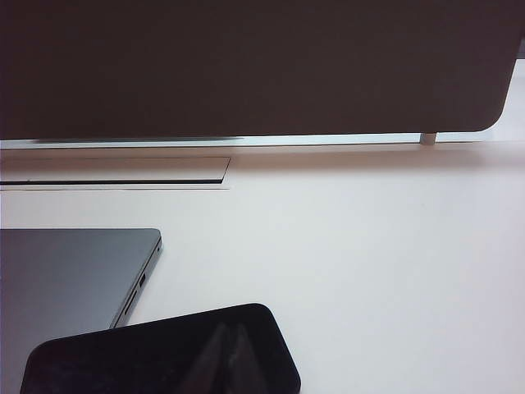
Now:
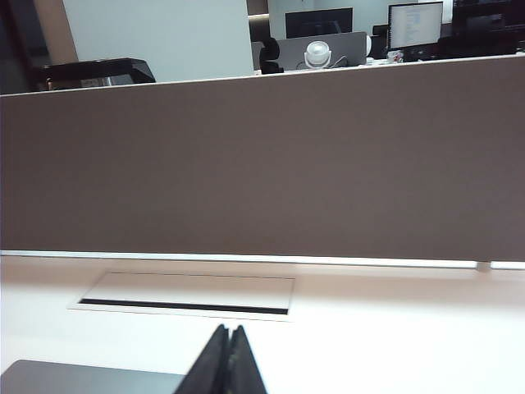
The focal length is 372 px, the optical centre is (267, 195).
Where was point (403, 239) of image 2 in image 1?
[346, 108]
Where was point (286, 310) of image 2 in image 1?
[221, 180]
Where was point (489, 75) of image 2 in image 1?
out of view
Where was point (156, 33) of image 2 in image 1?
out of view
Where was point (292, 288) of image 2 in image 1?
[227, 164]
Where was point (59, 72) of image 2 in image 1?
out of view
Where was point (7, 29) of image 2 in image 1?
out of view
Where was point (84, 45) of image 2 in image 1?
out of view
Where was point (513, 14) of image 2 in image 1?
out of view
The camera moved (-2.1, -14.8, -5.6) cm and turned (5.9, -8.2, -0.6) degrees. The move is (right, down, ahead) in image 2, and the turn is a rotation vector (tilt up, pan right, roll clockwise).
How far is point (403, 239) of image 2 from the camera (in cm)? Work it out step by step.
Match in image 1: (346, 108)
Lens distortion: small
Without the rotation = (346, 108) rotated by (-5.9, 8.2, 0.6) degrees = (402, 146)
Disparity in y = 146 - 239 = -93 px
Pixels from centre = 146 - 195 = -49 px
Depth = (focal length * move down - pixels from centre * move ahead) / disparity = (372 * (-14.8) - (-49) * (-5.6)) / (-93) = (-5505.6 - 274.4) / (-93) = -5780 / (-93) = 62.2 cm
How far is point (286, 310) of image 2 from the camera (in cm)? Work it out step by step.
Match in image 1: (221, 180)
Lens distortion: small
Without the rotation = (221, 180) rotated by (-5.9, 8.2, 0.6) degrees = (274, 218)
Disparity in y = 218 - 310 = -92 px
Pixels from centre = 218 - 195 = 23 px
Depth = (focal length * move down - pixels from centre * move ahead) / disparity = (372 * (-14.8) - 23 * (-5.6)) / (-92) = (-5505.6 - (-128.8)) / (-92) = -5376.8 / (-92) = 58.4 cm
